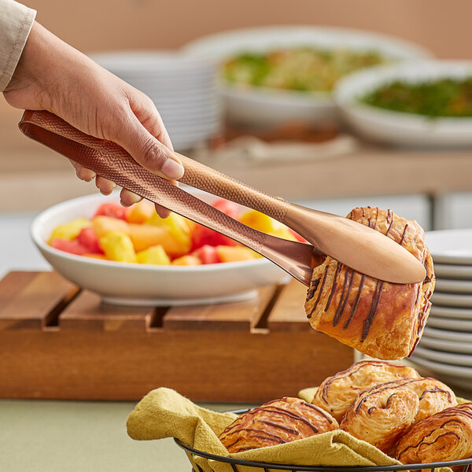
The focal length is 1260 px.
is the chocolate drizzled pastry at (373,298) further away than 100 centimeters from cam no
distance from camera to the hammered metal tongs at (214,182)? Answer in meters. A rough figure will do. Approximately 0.74 meters.
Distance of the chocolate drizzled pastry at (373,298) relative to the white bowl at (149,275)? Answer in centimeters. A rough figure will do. Just about 29 centimeters.
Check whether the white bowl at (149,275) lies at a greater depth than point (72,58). yes
